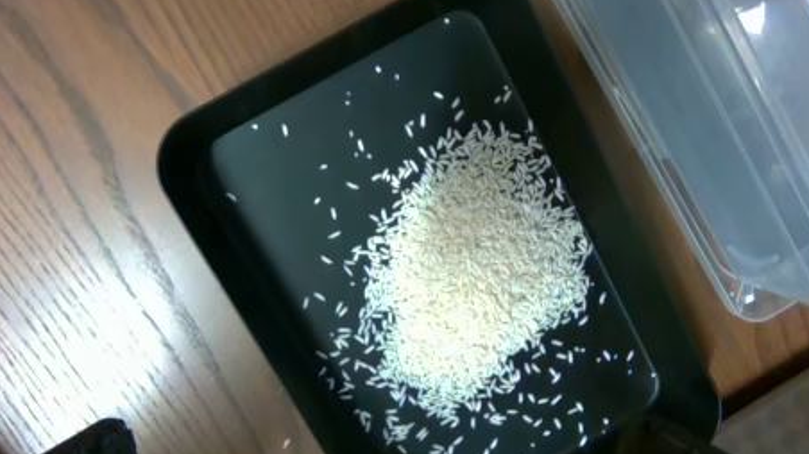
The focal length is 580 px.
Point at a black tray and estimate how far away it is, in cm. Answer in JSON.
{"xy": [455, 38], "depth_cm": 30.0}
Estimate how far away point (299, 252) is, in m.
0.305
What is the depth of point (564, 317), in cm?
32.2
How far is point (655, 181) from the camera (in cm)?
31.9
